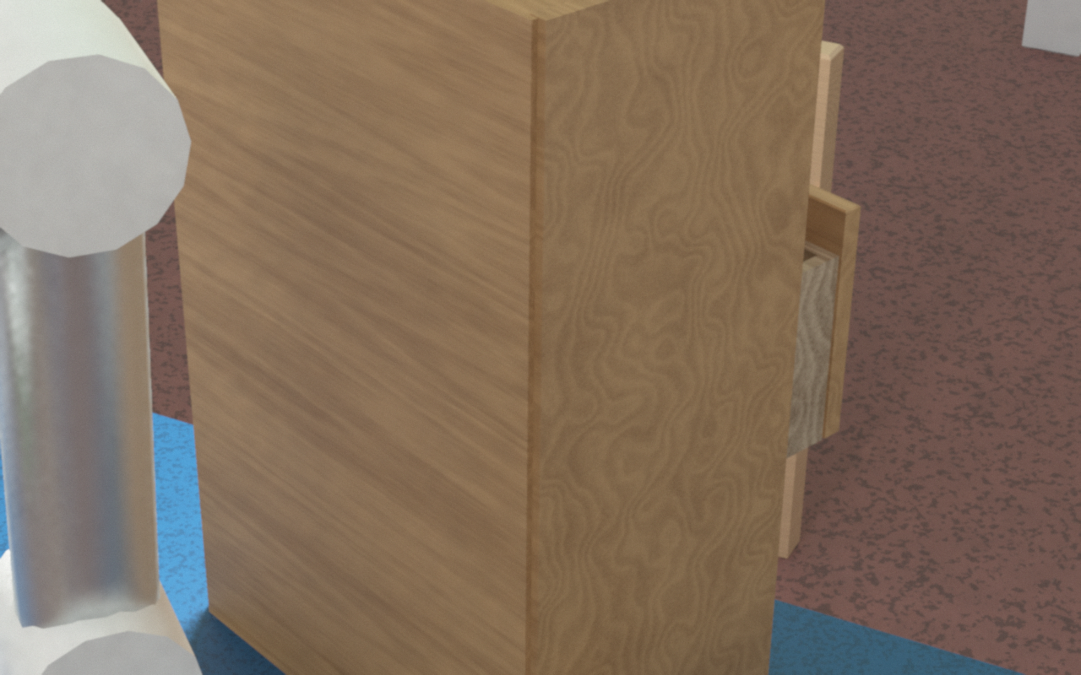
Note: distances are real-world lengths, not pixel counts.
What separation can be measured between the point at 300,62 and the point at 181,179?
0.123 metres

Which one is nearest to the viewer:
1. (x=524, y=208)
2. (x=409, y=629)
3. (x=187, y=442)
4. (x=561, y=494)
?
(x=524, y=208)

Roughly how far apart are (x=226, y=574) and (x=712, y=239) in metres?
0.424

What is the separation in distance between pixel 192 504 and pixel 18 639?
362mm

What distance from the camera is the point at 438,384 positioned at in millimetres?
1016

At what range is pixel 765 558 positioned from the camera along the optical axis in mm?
1146

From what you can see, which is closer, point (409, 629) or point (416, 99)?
point (416, 99)

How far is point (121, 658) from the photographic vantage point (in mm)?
1027

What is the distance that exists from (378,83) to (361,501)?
9.88 inches

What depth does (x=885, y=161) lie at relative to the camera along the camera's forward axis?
3.581 metres

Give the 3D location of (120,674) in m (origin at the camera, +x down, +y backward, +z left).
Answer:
(0.168, -1.032, 0.209)

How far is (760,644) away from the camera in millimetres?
1177

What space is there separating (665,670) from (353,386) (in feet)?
0.752

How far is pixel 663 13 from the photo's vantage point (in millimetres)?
917

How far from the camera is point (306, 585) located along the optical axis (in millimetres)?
1191

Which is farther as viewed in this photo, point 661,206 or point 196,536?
point 196,536

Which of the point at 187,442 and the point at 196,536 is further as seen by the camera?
the point at 187,442

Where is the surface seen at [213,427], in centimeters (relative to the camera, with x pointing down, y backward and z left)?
(5.3, -121.3, 19.1)

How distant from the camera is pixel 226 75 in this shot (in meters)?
1.071

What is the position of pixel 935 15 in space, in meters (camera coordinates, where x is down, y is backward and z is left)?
(-0.649, -4.186, -0.795)

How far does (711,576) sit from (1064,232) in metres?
2.381

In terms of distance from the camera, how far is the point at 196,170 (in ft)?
3.700

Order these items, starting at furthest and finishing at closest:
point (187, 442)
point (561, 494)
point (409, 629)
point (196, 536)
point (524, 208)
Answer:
1. point (187, 442)
2. point (196, 536)
3. point (409, 629)
4. point (561, 494)
5. point (524, 208)
